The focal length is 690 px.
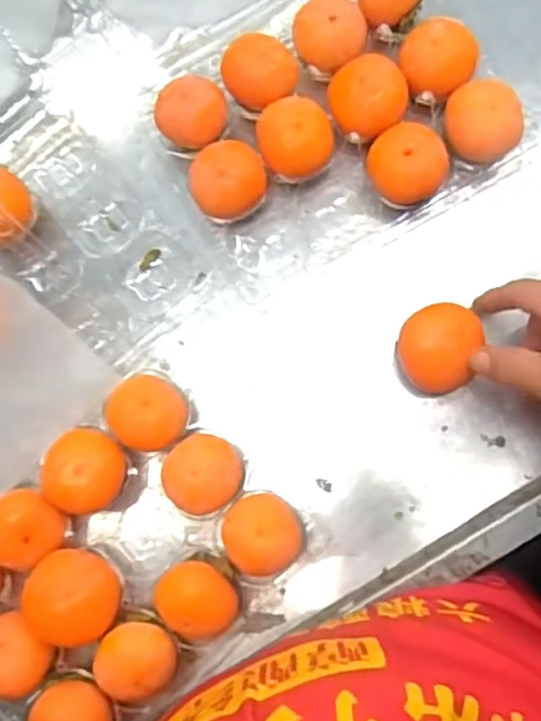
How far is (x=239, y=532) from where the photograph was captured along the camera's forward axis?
1.375 ft

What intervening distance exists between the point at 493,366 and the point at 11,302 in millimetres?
289

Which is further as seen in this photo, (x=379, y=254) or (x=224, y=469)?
(x=379, y=254)

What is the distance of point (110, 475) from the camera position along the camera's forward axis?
44.0 cm

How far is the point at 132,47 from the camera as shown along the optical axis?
0.50 meters

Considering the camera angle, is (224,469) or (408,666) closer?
(408,666)

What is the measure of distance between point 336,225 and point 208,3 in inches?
7.39

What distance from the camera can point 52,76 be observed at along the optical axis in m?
0.50

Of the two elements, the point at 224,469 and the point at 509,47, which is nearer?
the point at 224,469

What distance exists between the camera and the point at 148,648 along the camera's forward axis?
0.42 metres

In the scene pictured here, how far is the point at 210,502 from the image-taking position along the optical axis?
42.2 centimetres

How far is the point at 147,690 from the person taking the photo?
16.34 inches

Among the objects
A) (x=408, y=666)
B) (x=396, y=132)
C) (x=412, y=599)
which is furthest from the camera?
(x=396, y=132)

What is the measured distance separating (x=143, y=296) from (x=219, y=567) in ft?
0.62

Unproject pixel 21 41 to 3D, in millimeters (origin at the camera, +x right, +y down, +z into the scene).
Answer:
(-175, -224, 491)

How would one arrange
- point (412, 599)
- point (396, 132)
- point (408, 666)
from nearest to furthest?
point (408, 666)
point (412, 599)
point (396, 132)

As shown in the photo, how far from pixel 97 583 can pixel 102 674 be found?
5.2 cm

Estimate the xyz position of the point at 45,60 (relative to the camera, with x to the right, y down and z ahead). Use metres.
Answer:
(-0.160, -0.213, 0.496)

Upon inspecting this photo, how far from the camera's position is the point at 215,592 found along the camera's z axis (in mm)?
426

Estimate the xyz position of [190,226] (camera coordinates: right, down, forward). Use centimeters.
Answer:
(-5.5, -9.2, 48.2)

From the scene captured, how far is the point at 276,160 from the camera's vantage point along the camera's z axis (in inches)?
17.75

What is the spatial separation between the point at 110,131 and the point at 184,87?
0.08m

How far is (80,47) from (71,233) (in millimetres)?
137
